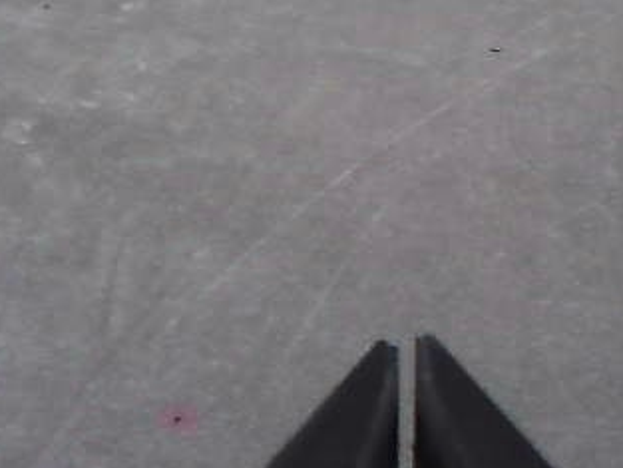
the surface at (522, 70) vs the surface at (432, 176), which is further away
It would be the surface at (522, 70).
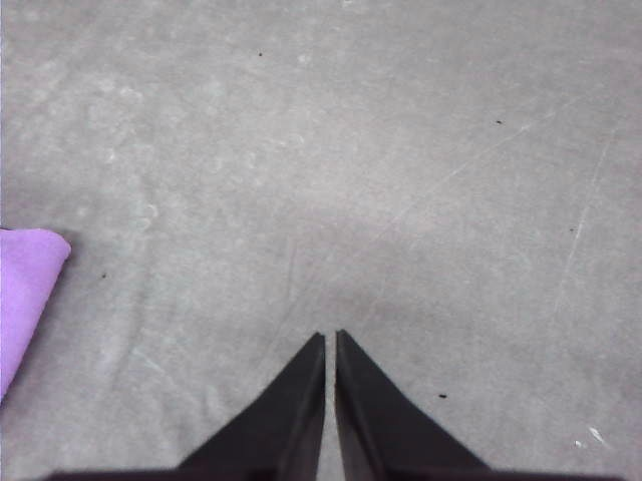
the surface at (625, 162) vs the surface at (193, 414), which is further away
It would be the surface at (625, 162).
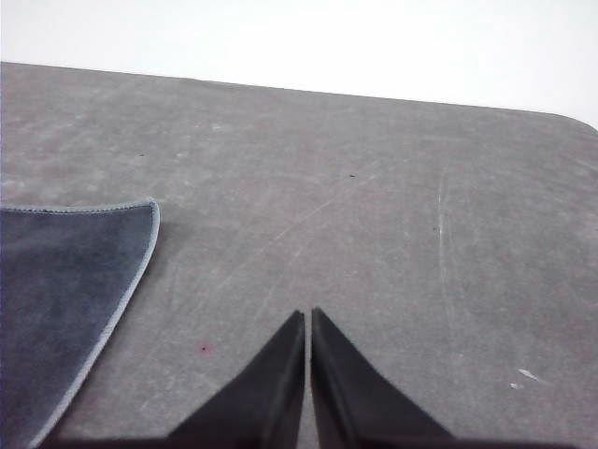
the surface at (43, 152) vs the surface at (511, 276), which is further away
It would be the surface at (43, 152).
